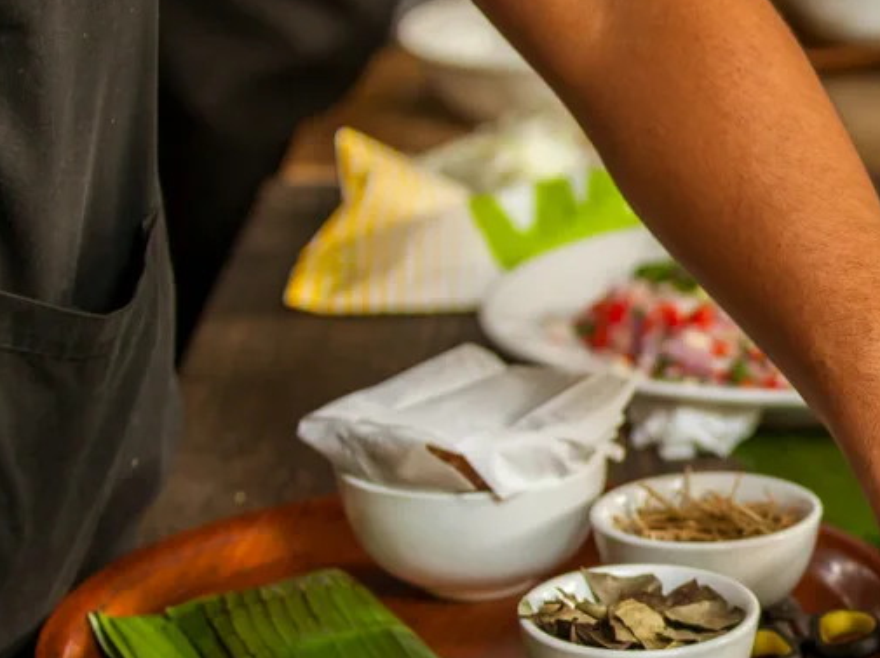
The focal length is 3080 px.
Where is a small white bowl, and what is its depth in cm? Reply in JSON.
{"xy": [471, 533], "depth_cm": 132.0}
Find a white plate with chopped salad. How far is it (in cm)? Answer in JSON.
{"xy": [720, 366], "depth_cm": 156.6}
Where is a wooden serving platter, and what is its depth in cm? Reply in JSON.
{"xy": [427, 617], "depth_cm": 134.8}
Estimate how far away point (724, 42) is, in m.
1.331
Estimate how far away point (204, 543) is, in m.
1.392
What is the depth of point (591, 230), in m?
1.819
